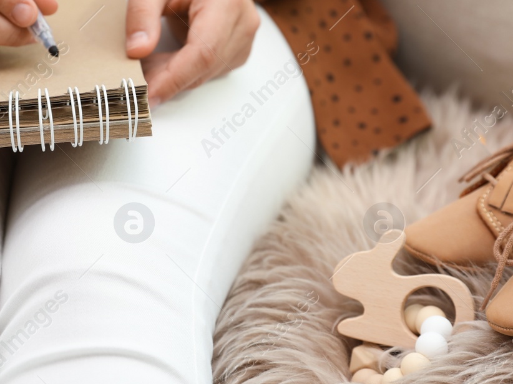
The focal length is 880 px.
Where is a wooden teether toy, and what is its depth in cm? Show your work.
Position in the image: (390, 294)
Edge pixels: (332, 283), (473, 310)
Size in the image = √((473 − 332)² + (310 − 283)²) = 144 px
Real size ≈ 6.9 cm
Distance = focal length × real size ÷ size in the image = 880 × 6.9 ÷ 144 = 42.2 cm
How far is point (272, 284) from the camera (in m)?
0.45
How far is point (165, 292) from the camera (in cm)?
40.7
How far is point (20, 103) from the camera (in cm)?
39.7
